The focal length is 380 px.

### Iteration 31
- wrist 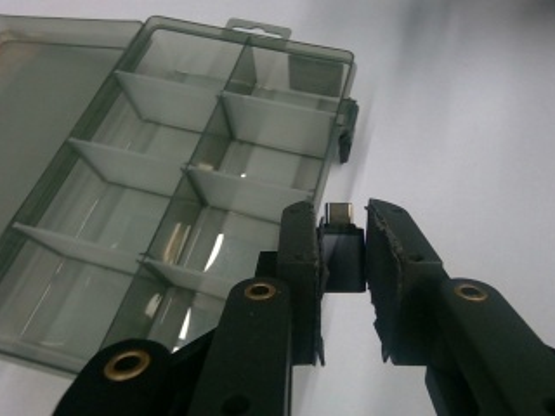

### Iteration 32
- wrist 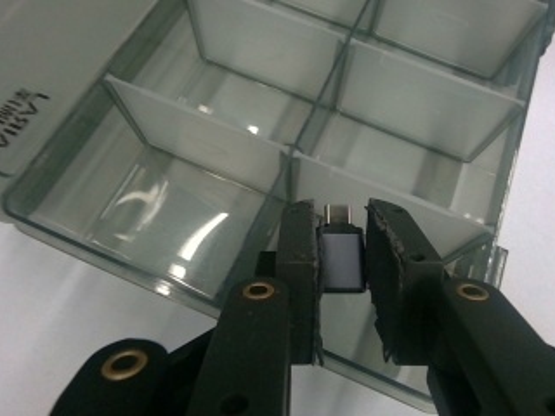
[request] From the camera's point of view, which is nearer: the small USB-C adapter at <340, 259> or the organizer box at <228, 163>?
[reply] The small USB-C adapter.
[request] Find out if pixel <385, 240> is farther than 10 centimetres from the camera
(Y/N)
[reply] N.
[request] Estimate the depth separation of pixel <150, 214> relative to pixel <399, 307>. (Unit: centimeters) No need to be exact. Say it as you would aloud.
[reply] Eight centimetres.
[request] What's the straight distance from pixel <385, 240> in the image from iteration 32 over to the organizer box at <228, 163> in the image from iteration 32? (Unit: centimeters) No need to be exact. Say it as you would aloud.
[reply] Eight centimetres.
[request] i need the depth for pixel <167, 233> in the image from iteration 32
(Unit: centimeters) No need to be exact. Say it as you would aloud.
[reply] Fifteen centimetres.
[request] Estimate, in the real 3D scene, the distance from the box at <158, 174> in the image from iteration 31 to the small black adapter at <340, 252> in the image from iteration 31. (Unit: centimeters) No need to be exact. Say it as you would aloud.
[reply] Fourteen centimetres.
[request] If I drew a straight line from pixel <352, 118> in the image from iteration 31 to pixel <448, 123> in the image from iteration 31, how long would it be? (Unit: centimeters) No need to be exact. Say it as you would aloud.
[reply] Eight centimetres.
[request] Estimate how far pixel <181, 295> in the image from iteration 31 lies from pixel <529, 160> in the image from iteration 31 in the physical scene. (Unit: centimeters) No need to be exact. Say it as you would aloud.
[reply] Twenty-two centimetres.
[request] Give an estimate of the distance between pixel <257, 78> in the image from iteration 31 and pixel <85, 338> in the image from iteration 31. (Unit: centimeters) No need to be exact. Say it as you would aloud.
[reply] Eighteen centimetres.
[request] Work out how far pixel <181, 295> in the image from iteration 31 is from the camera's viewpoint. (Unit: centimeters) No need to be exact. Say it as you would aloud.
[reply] Twenty centimetres.
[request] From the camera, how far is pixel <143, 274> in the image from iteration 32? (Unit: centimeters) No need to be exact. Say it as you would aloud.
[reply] Ten centimetres.
